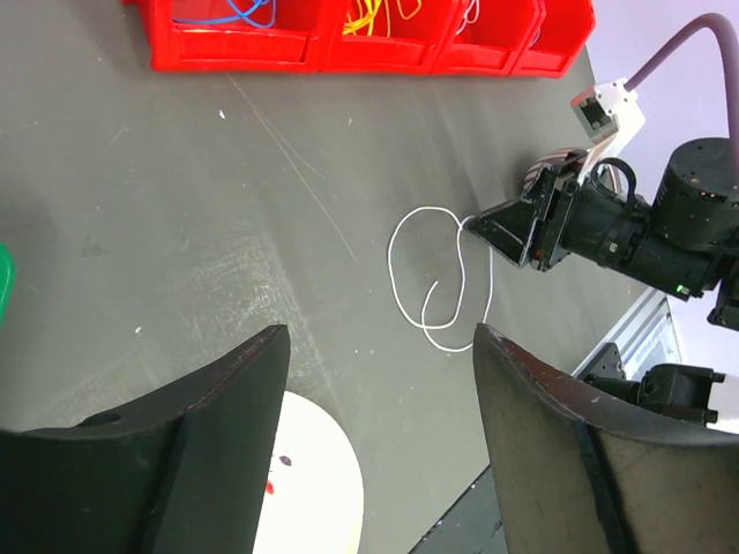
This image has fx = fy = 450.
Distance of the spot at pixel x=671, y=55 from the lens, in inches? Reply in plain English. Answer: The camera sees the spot at pixel x=671, y=55 at a depth of 24.5 in.
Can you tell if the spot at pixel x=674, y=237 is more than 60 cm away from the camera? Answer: no
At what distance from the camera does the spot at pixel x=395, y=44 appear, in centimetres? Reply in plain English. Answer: The spot at pixel x=395, y=44 is at a depth of 36.5 cm.
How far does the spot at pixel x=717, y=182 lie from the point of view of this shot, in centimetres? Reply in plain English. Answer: Seen from the camera, the spot at pixel x=717, y=182 lies at a depth of 29.6 cm.
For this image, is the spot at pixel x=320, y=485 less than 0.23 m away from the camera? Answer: no
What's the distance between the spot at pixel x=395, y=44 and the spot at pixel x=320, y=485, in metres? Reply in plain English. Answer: Measured in 3D, the distance from the spot at pixel x=395, y=44 to the spot at pixel x=320, y=485 is 0.354 m.
